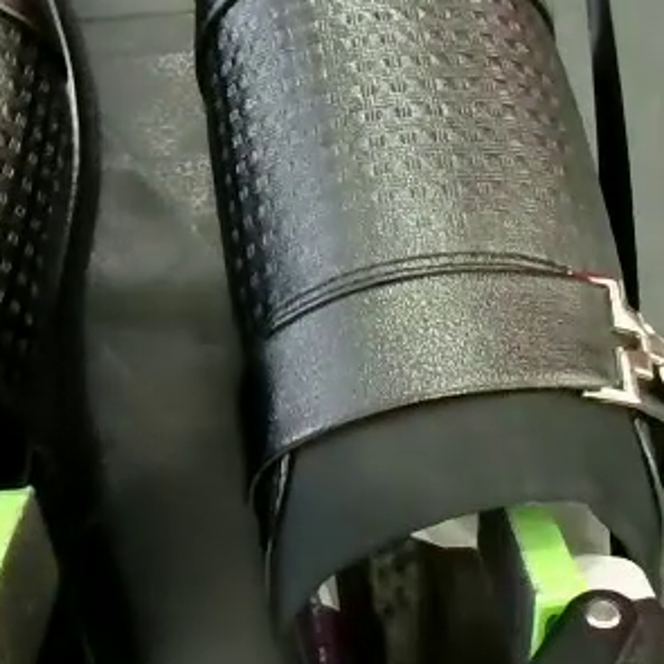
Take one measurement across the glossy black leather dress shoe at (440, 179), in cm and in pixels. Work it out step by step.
Real size: about 7.2 cm
Opposite edges: (221, 210), (591, 158)
Size in the image = sqrt((591 - 221)^2 + (210 - 158)^2) = 374 px
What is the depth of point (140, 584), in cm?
21.5
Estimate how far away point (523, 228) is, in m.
0.131
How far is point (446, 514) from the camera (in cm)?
11.0
